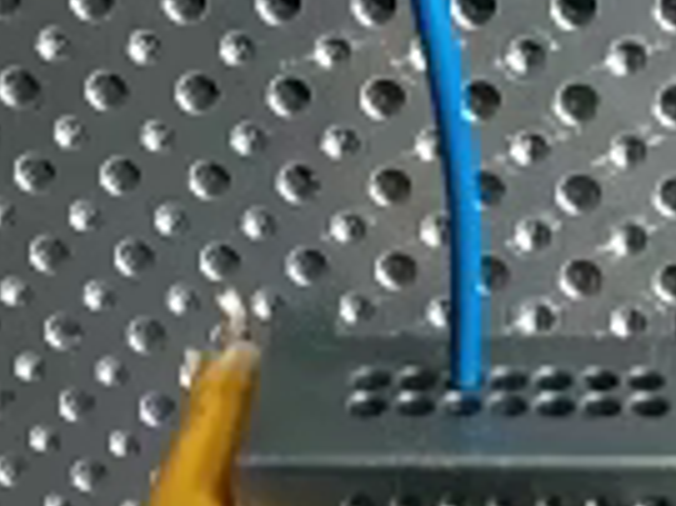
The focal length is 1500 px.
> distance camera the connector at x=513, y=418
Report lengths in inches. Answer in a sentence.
Looking through the camera, the connector at x=513, y=418 is about 4.9 inches away.
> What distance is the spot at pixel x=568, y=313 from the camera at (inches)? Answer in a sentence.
The camera sees the spot at pixel x=568, y=313 at a depth of 12.6 inches.
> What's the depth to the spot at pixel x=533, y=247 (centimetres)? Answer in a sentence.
Relative to the camera, the spot at pixel x=533, y=247 sits at a depth of 31.6 centimetres.
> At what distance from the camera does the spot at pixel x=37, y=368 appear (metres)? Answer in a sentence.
Seen from the camera, the spot at pixel x=37, y=368 lies at a depth of 0.367 metres.
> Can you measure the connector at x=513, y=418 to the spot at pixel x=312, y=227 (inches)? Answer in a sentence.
The segment joining the connector at x=513, y=418 and the spot at pixel x=312, y=227 has a length of 8.0 inches.
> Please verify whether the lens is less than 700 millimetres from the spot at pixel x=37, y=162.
Yes
